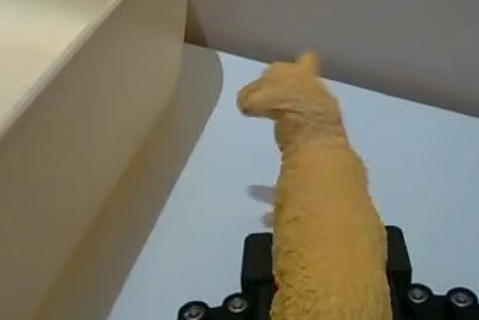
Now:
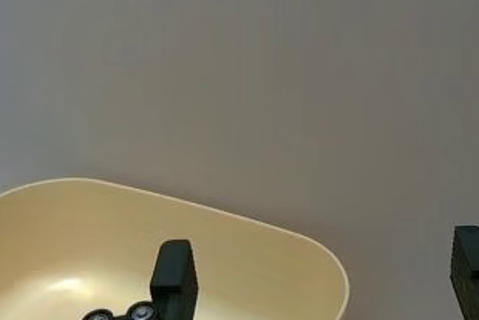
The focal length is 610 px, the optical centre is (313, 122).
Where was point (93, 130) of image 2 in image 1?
out of view
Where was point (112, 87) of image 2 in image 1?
out of view
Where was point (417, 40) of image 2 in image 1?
out of view
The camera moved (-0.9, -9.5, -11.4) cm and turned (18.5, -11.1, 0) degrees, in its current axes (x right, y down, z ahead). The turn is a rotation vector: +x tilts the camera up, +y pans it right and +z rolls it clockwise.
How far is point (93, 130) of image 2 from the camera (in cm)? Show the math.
In image 1: out of view, so can't triangulate
Estimated depth ≈ 41.6 cm
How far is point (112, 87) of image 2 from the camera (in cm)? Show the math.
In image 1: out of view, so can't triangulate
Estimated depth ≈ 39.5 cm
